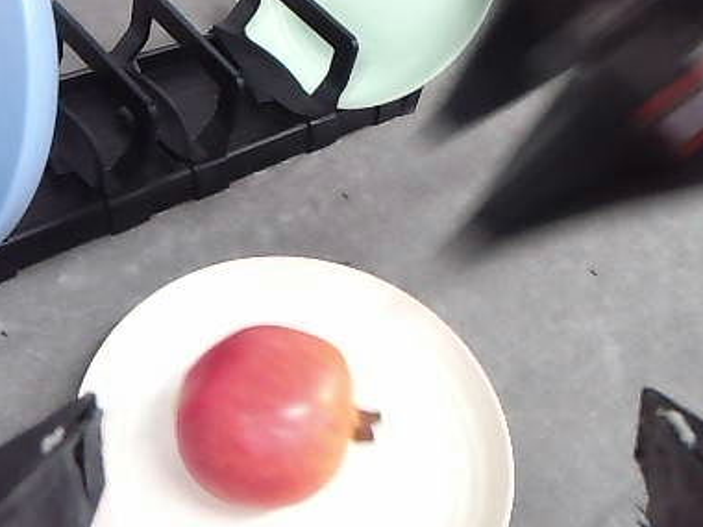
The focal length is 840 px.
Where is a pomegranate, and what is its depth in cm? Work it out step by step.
Position in the image: (267, 418)
Edges: (198, 482), (336, 349)
Apparent size = sqrt((336 - 198)**2 + (482 - 349)**2) = 192 px
Real size ~ 8.0 cm
Depth = focal length * real size / apparent size = 840 * 8.0 / 192 = 35.0 cm
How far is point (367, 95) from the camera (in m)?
0.553
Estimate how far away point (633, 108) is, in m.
0.230
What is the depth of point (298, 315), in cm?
45.4
